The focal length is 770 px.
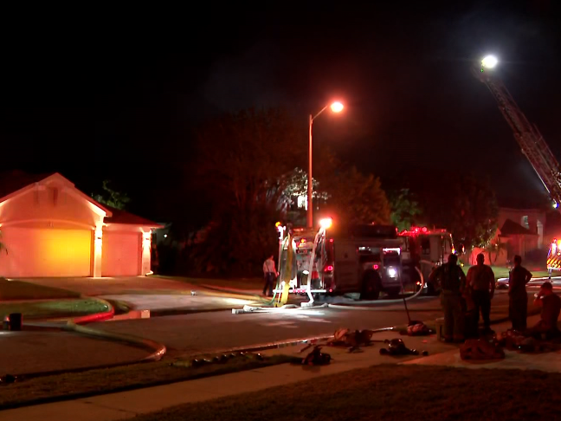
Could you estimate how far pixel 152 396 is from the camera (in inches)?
355

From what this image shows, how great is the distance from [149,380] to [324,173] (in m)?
28.5

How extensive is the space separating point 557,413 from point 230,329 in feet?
30.9

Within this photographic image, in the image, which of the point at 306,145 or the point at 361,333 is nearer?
the point at 361,333

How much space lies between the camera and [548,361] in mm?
11276

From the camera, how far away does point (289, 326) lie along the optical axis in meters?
16.9

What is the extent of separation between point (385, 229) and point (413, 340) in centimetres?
1013

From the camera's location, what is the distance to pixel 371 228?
23.8 meters

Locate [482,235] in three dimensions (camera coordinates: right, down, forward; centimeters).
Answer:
(1485, 182, 5604)

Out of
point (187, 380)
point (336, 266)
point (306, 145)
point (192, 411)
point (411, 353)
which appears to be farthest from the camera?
point (306, 145)

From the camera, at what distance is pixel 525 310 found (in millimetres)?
15132

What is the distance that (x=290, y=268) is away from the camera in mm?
21258

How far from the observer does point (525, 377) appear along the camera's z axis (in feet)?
31.3

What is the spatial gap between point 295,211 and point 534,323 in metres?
21.4

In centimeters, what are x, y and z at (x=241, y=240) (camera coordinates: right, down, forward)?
(-180, 140, 3596)

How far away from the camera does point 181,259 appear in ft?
134

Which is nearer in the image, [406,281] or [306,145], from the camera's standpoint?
[406,281]

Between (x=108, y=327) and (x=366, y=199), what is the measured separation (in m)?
26.6

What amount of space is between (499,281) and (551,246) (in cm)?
1247

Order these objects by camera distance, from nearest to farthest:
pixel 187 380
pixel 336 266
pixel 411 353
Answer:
pixel 187 380, pixel 411 353, pixel 336 266

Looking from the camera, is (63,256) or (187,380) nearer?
(187,380)

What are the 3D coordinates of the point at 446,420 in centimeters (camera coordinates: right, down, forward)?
(154, 195, 712)

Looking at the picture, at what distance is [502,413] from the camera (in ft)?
24.3
